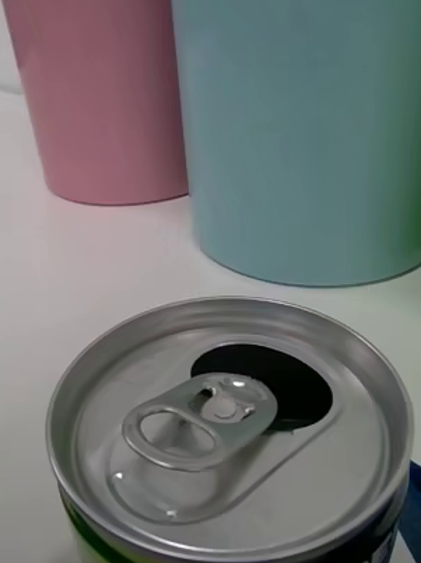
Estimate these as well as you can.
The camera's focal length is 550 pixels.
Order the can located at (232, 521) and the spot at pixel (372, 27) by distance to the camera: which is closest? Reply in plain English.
Depth-wise, of the can located at (232, 521) and the spot at pixel (372, 27), the nearer is the can located at (232, 521).
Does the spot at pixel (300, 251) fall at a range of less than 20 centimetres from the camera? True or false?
False
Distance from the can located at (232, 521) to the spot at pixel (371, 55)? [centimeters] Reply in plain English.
The estimated distance from the can located at (232, 521) to the spot at pixel (371, 55) is 20.9 centimetres.
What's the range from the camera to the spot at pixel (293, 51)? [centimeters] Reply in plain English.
The z-distance from the camera to the spot at pixel (293, 51) is 23.0 centimetres.
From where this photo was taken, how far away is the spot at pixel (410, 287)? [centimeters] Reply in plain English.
The spot at pixel (410, 287) has a depth from the camera of 28.7 centimetres.
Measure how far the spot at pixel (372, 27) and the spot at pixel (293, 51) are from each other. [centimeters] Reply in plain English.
The estimated distance from the spot at pixel (293, 51) to the spot at pixel (372, 27) is 3.1 centimetres.
